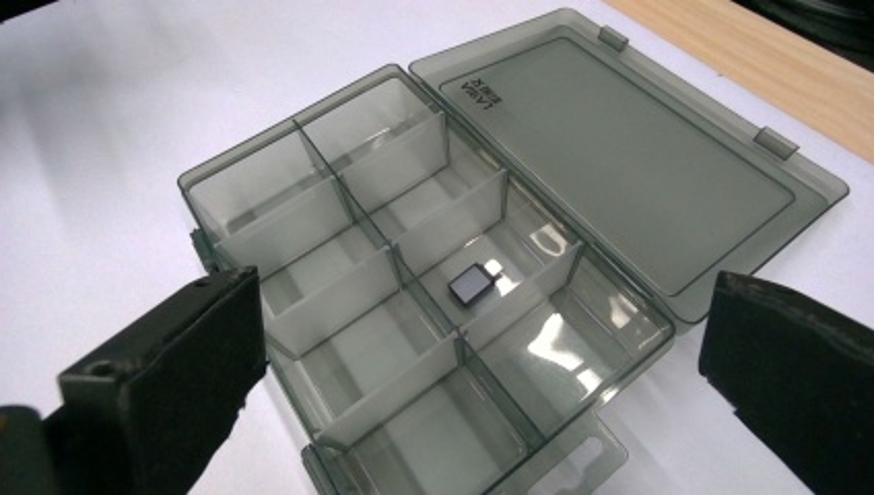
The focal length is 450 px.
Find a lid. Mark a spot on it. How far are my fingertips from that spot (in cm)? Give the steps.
Where the fingertips would meet: pixel (471, 273), depth ≈ 11.2 cm
Lid: pixel (687, 190), depth ≈ 23.3 cm
Forward = object depth - fingertip depth = 23.3 - 11.2 = 12.1 cm
Right of the fingertips ≈ 12.2 cm
Down from the fingertips ≈ -3.6 cm
Straight-line distance = √(forward² + right² + down²) = √(12.1² + 12.2² + (-3.6)²) = 17.6 cm
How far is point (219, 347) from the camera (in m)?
0.07
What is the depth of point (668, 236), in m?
0.22
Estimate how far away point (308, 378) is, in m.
0.21
